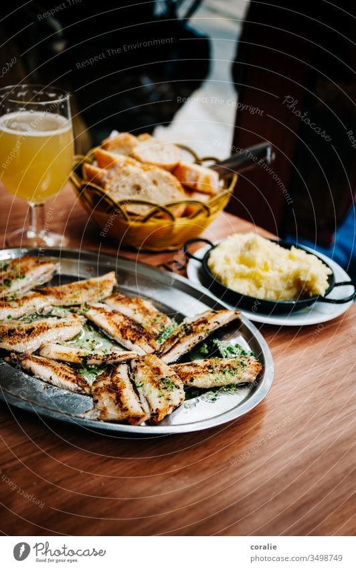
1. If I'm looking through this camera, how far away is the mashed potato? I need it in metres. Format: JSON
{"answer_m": 0.903}
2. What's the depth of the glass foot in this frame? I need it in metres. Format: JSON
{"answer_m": 0.994}
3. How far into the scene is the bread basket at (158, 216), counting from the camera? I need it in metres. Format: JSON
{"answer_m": 0.980}
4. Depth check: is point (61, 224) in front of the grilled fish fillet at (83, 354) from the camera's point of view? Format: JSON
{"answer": false}
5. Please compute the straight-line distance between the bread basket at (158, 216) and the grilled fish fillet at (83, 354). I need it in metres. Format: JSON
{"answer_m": 0.269}
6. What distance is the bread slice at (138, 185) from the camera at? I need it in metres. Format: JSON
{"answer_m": 1.001}
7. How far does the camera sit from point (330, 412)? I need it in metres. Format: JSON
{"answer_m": 0.768}
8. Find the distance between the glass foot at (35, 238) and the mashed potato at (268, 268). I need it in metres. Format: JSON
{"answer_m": 0.301}
